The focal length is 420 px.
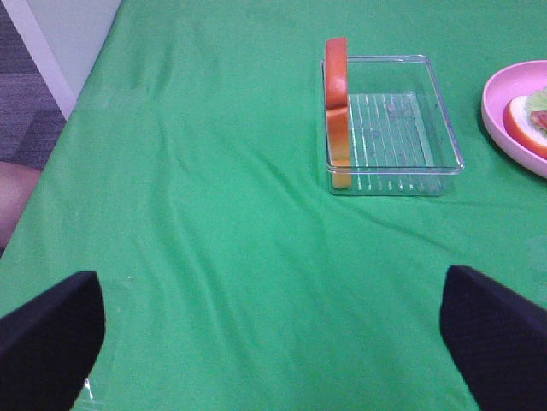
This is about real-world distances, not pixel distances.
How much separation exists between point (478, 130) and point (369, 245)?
0.22 m

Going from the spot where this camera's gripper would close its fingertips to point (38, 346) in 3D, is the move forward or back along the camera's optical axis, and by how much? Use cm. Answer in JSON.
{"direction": "back", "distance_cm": 3.1}

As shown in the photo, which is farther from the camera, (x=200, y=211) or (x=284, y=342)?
(x=200, y=211)

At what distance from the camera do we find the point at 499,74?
53.4cm

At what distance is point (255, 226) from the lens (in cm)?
43.4

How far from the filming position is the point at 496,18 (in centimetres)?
67.1

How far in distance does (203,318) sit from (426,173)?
0.25 meters

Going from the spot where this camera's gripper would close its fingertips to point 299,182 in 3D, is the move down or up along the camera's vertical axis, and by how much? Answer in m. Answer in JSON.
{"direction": "up", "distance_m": 0.036}

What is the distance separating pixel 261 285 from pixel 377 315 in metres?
0.11

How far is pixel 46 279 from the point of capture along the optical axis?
0.41 metres

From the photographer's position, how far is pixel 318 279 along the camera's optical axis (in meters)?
0.39

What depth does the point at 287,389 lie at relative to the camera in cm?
33.5

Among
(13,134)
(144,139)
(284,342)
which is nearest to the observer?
(284,342)

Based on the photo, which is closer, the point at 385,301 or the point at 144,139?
the point at 385,301

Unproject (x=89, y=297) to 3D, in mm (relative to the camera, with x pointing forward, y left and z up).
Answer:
(111, 48, -29)

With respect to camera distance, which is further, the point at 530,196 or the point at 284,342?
the point at 530,196

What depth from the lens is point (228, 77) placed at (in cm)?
59.9

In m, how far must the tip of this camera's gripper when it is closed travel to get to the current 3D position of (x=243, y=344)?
0.26

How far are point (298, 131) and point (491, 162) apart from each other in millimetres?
221

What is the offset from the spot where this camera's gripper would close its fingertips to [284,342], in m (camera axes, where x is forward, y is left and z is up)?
(0.237, -0.010, -0.099)

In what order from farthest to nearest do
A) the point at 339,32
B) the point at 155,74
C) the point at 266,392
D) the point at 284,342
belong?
1. the point at 339,32
2. the point at 155,74
3. the point at 284,342
4. the point at 266,392

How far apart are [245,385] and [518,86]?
48.8 cm

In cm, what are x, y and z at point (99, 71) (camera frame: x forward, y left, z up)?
(61.5, 24.9, 16.6)

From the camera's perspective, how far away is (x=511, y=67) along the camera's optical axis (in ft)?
1.77

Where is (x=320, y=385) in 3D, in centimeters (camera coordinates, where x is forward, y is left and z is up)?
(33.5, -3.9, -15.7)

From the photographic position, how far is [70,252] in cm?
42.3

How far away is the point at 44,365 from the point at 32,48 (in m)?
0.52
